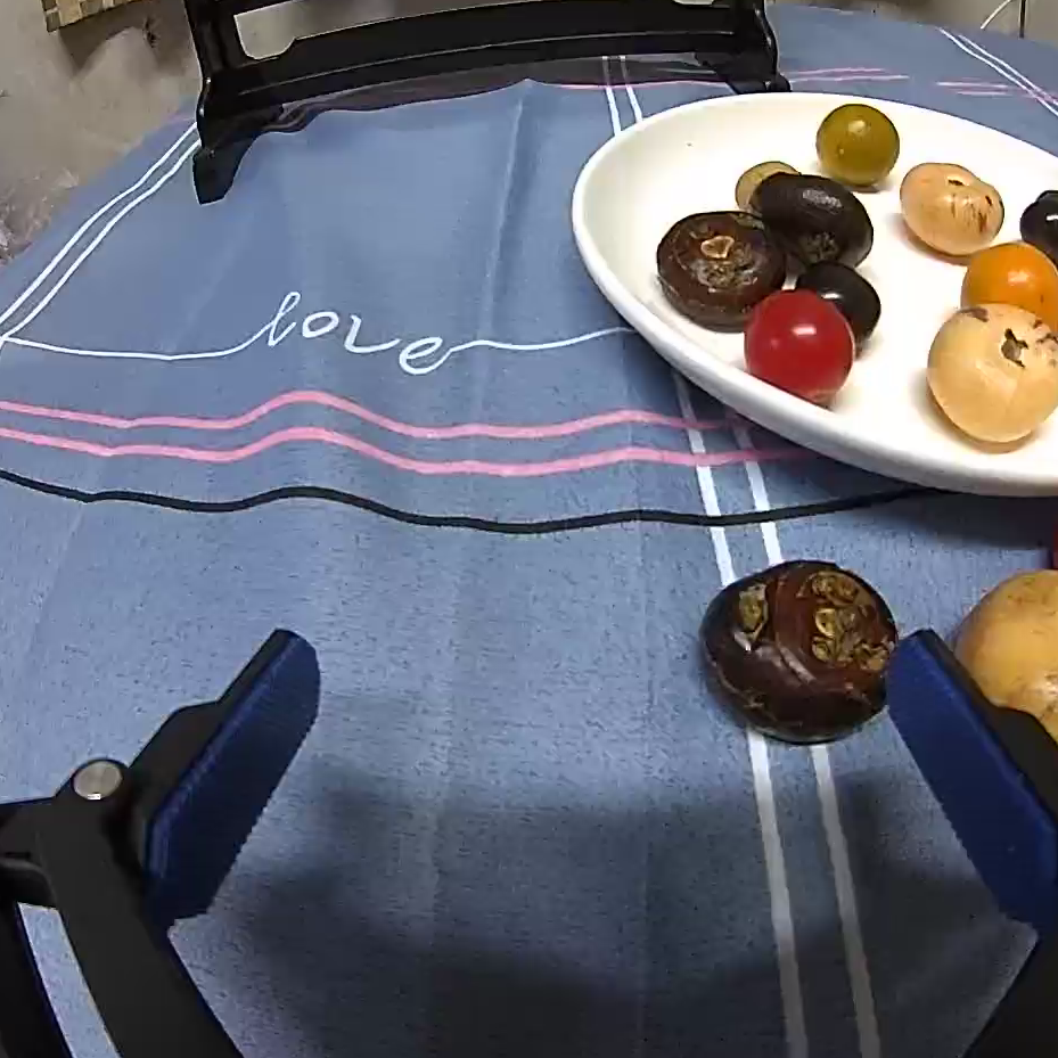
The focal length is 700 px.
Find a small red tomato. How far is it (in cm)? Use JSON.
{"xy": [797, 341], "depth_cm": 17.5}
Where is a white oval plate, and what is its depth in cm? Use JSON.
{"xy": [683, 161], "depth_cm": 28.5}
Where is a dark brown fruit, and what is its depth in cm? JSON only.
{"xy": [797, 639], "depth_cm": 13.1}
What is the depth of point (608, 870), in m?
0.116
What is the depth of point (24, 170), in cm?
96.4
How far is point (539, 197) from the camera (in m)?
0.296
